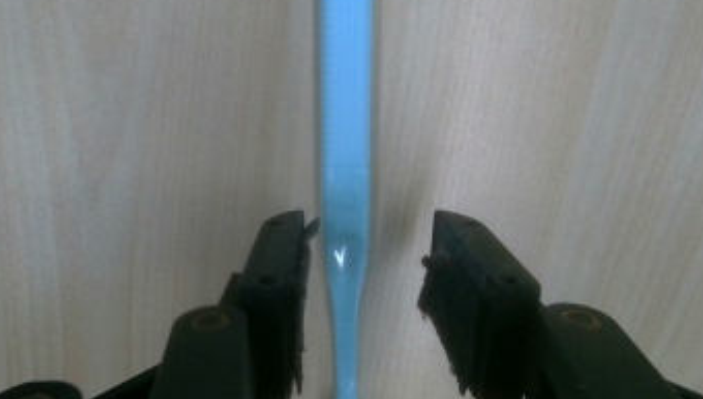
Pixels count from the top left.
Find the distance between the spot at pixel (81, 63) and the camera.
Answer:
~11.0 cm
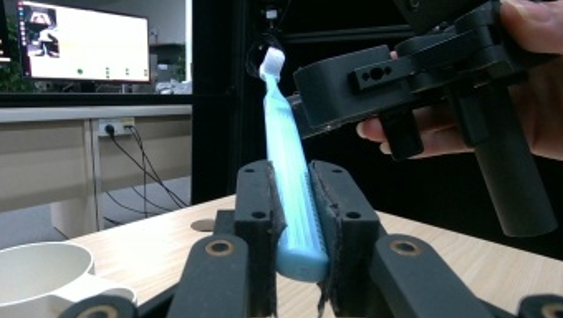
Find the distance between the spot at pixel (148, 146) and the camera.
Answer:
~170.6 cm
